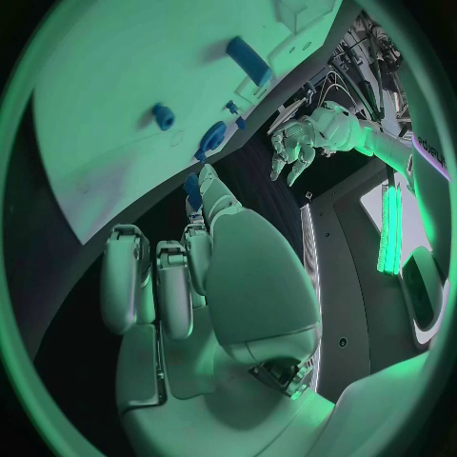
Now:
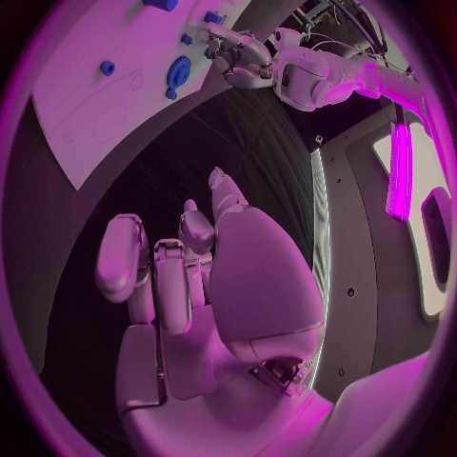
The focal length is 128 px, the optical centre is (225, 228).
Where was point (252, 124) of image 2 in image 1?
[252, 181]
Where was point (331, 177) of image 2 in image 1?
[320, 232]
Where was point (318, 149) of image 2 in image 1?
[307, 205]
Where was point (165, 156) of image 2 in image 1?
[172, 206]
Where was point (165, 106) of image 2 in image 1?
[190, 165]
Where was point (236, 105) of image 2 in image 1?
[238, 161]
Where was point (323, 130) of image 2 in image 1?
[313, 187]
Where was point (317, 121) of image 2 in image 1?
[308, 178]
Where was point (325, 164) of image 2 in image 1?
[314, 219]
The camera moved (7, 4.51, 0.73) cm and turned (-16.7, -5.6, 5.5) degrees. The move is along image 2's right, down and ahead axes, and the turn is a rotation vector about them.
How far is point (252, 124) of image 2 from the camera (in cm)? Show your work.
Same point in image 1: (252, 181)
Lens distortion: too large to triangulate
Depth by eye ≈ 104.4 cm
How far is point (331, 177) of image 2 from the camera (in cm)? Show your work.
Same point in image 1: (320, 232)
Lens distortion: too large to triangulate
Depth by eye ≈ 172.5 cm
